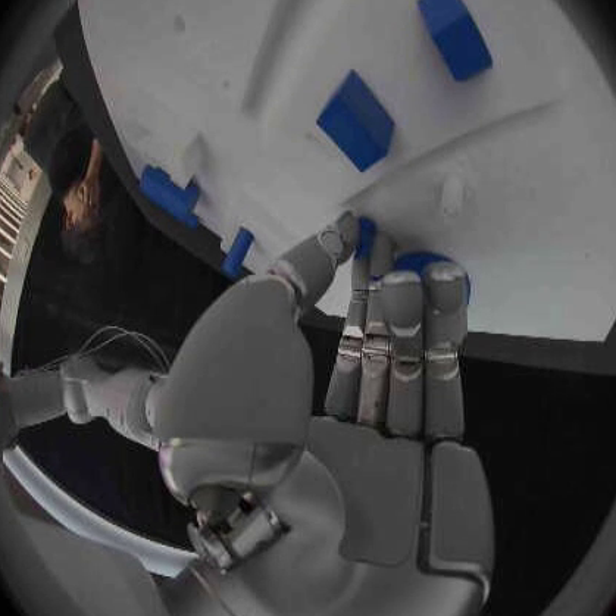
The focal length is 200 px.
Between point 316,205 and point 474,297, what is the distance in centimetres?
13.0

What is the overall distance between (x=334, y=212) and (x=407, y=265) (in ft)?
0.186

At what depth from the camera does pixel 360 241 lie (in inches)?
4.69

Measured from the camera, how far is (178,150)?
0.117 meters

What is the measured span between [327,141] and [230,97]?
5.6 centimetres

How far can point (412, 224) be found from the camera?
0.102m

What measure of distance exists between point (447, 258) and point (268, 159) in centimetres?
12.3

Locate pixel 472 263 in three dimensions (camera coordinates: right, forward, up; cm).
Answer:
(10.2, 9.8, 2.2)

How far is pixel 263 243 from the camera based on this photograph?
192 mm

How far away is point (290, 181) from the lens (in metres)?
0.118

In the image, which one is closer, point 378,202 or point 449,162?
point 449,162

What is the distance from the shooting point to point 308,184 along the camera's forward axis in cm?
11.2

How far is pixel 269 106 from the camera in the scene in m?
0.079

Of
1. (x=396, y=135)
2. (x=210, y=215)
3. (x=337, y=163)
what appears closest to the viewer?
(x=396, y=135)

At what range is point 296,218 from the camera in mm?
149

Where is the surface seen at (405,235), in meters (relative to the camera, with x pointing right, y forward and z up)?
(0.060, 0.113, 0.036)

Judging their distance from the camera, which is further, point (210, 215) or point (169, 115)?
point (210, 215)

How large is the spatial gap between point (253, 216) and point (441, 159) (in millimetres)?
150

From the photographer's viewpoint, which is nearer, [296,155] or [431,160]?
[431,160]

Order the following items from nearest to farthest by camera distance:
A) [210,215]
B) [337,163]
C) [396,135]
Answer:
[396,135] < [337,163] < [210,215]

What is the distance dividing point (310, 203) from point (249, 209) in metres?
0.068

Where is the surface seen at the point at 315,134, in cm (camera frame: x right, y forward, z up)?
(0.3, 7.9, 6.4)

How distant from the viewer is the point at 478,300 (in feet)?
0.393
